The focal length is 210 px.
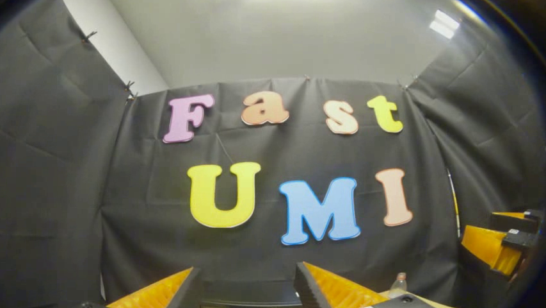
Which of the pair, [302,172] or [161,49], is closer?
[302,172]

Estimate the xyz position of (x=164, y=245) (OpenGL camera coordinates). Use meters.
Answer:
(-0.496, -0.478, -0.767)

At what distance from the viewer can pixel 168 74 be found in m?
2.539

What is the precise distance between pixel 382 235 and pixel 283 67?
7.979ft

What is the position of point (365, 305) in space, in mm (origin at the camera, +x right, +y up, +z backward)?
(54, -84, -70)

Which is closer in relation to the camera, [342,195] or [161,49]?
[342,195]

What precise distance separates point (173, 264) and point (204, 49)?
2631mm

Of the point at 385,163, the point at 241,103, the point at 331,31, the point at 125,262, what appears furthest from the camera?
the point at 331,31

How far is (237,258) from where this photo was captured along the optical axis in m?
0.775

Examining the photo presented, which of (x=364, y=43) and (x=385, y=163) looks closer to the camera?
(x=385, y=163)

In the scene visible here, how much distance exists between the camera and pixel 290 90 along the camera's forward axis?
1281 millimetres

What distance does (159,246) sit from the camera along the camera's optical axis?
76.0 cm

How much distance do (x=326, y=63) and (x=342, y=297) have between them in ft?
9.135

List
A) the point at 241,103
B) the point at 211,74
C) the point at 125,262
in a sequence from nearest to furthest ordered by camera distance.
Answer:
the point at 125,262 → the point at 241,103 → the point at 211,74

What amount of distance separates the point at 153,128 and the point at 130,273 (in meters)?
0.991

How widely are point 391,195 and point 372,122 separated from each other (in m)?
0.509

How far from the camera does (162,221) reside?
820mm

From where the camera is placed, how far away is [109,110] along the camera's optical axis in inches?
38.37

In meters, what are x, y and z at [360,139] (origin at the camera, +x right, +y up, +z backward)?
(0.499, 0.103, -1.099)

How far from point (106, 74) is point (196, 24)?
1.491 meters

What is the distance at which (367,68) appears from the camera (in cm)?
234.7

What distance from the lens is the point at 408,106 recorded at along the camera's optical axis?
125.3 cm

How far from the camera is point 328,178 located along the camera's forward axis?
0.977 metres
